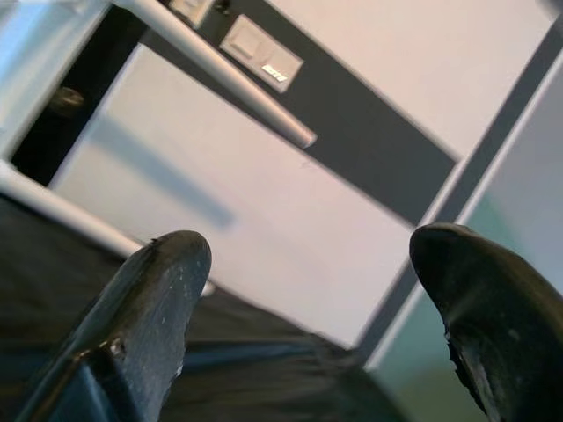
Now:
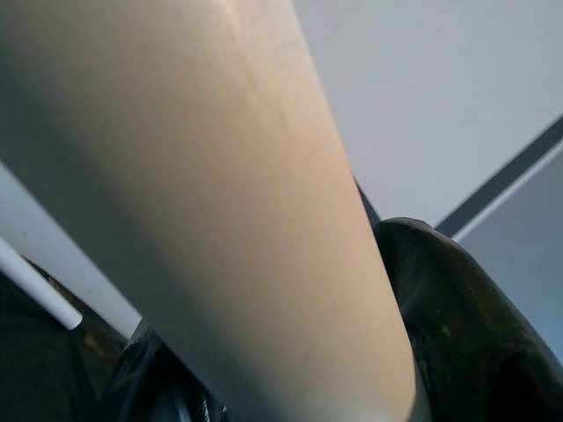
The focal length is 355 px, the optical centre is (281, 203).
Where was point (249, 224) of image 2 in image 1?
out of view
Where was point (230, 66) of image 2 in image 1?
out of view
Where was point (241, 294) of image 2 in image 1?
out of view
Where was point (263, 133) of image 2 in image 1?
out of view
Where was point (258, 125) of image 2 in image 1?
out of view
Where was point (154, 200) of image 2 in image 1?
out of view
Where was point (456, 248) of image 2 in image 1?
on the gripper
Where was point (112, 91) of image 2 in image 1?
out of view
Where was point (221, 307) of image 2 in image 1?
out of view
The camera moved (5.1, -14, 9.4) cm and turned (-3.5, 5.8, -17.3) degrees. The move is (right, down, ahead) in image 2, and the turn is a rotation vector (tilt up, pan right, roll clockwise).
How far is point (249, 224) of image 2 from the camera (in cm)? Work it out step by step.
Match in image 1: out of view, so can't triangulate
Estimated depth ≈ 5.4 cm
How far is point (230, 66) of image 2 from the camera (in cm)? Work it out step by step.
Match in image 1: out of view, so can't triangulate
Estimated depth ≈ 4.9 cm
